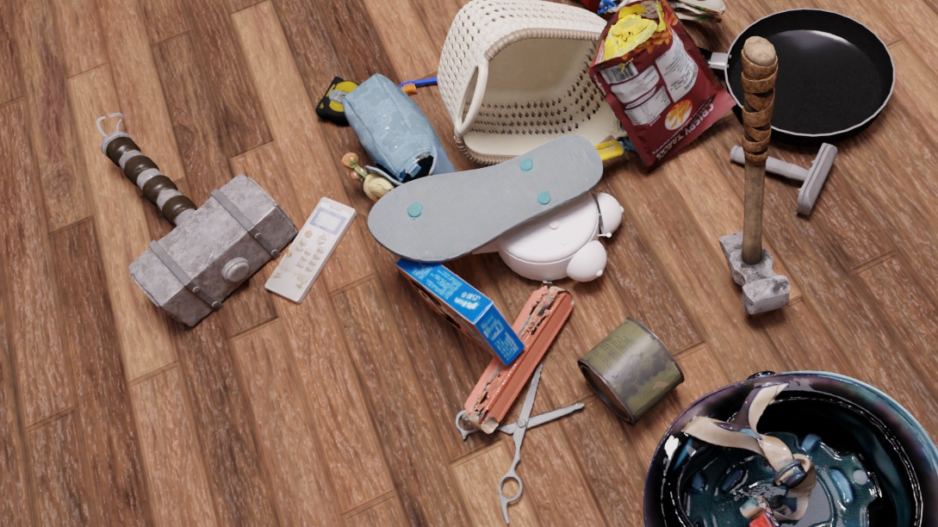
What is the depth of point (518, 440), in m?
0.842
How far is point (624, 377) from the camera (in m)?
0.796
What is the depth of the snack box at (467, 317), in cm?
86.2
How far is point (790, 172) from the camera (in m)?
0.935
